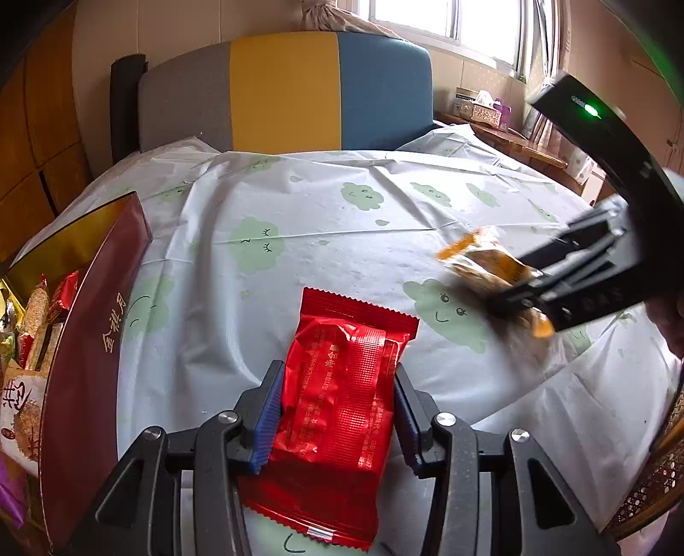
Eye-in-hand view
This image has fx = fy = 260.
In the comparison between pixel [210, 411] and pixel [275, 284], the closer to the camera is pixel [210, 411].
The z-distance from the camera to pixel [160, 128] is 62.4 centimeters.
The range from the camera to pixel [211, 169] is 30.6 centimeters.
Between pixel [322, 374] and pixel [227, 333], the one more in the foreground is pixel [322, 374].
The Euclidean distance from pixel [496, 226] to pixel [160, 128] measures 102.0 centimeters.
The distance from the camera to pixel [496, 226] is 24.8 centimeters.
The real-world distance between pixel [275, 284] and pixel [227, 333] is approximately 4.5 centimeters.
The distance of pixel [211, 169] from pixel [322, 374] is about 33.6 centimeters.
